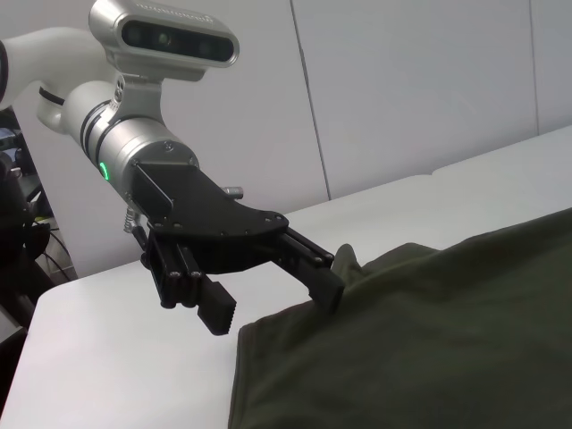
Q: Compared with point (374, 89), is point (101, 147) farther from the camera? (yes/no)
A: no
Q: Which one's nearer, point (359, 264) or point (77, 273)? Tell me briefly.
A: Point (359, 264) is nearer the lens.
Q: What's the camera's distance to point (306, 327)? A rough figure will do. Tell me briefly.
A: Roughly 0.50 m from the viewpoint.
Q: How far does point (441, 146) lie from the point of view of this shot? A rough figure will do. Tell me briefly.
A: Close to 0.91 m.
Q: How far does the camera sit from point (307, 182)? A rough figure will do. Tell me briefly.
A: 0.87 m.
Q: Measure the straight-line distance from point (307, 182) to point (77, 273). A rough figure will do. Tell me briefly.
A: It comes to 0.38 m.
